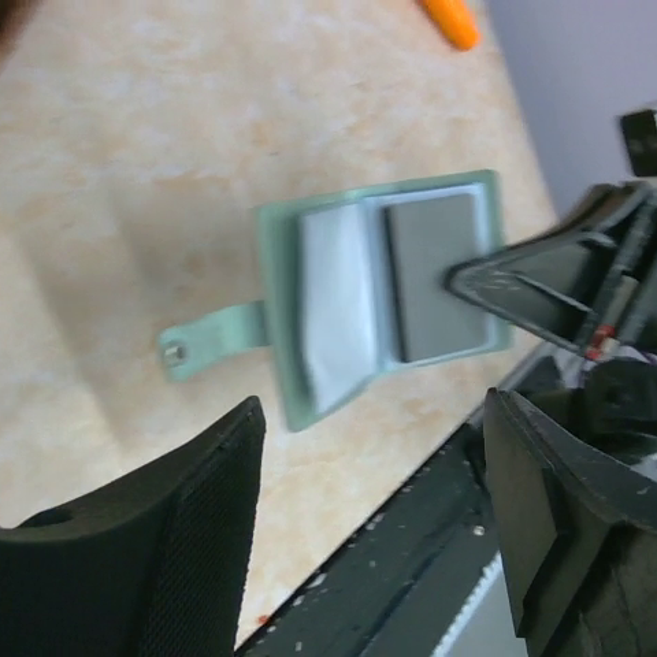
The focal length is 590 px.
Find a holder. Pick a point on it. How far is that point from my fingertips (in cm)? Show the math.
Where the fingertips would meet: at (383, 405), depth ≈ 14.9 cm
Holder: at (341, 293), depth ≈ 27.3 cm
Forward = object depth − fingertip depth = 27.3 − 14.9 = 12.4 cm
Right of the fingertips ≈ -1.9 cm
Down from the fingertips ≈ -3.5 cm
Straight-line distance = √(forward² + right² + down²) = √(12.4² + (-1.9)² + (-3.5)²) = 13.0 cm
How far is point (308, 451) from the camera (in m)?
0.394
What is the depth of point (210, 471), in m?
0.098
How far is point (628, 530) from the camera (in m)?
0.073
